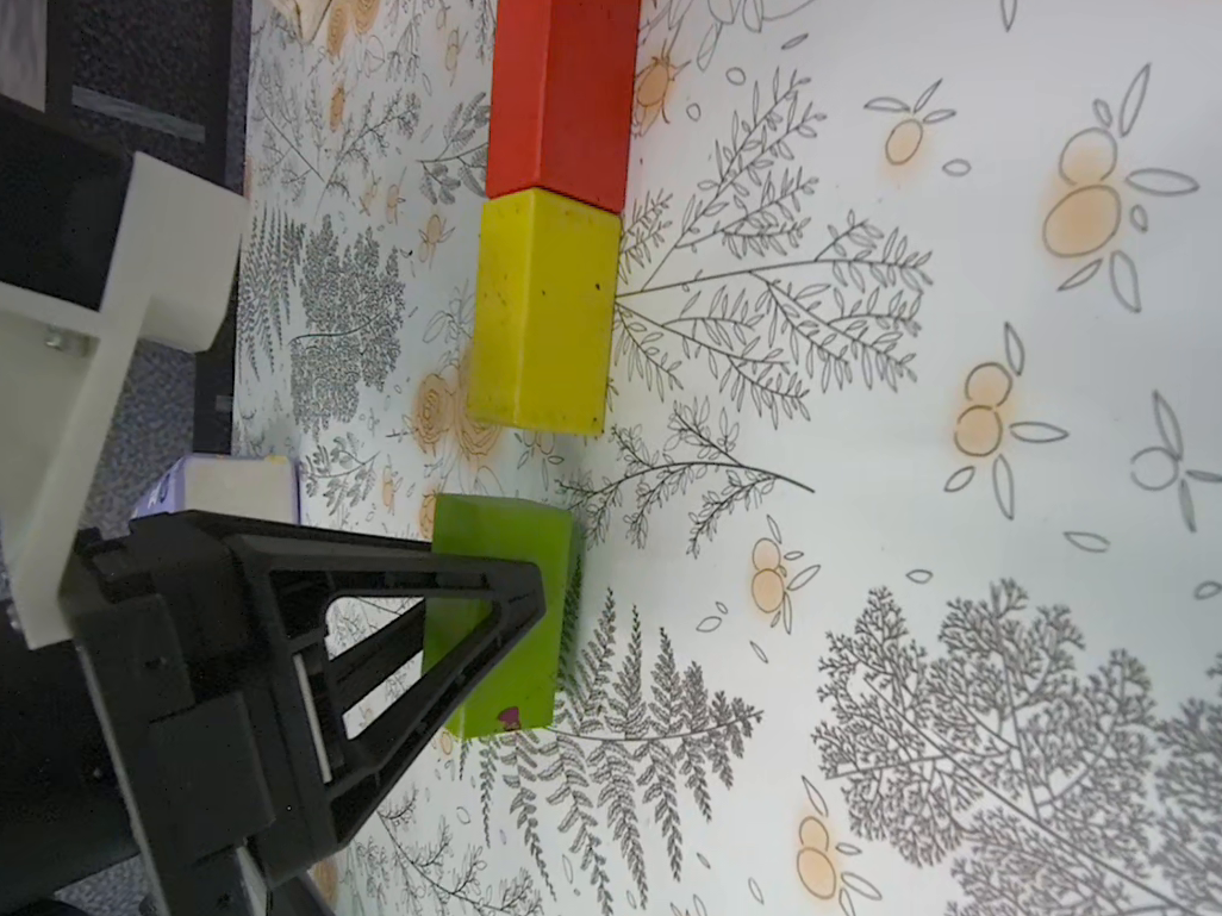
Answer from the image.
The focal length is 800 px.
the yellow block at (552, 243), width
The span of the yellow block at (552, 243) from edge to edge is 0.039m.

